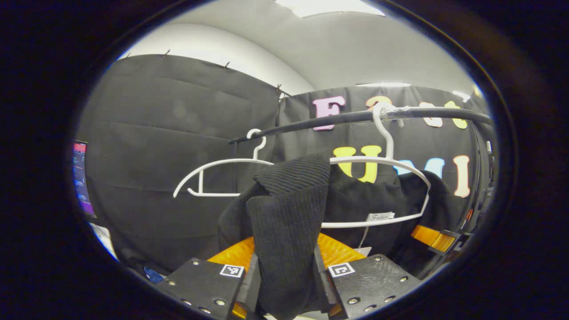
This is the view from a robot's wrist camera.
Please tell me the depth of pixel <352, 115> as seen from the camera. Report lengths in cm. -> 19.8 cm
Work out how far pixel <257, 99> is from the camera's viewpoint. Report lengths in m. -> 1.131 m
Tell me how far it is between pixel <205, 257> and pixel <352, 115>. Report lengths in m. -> 1.218 m
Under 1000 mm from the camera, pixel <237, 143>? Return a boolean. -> true
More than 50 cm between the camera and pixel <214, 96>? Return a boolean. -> true
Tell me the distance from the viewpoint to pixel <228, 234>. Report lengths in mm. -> 121 mm
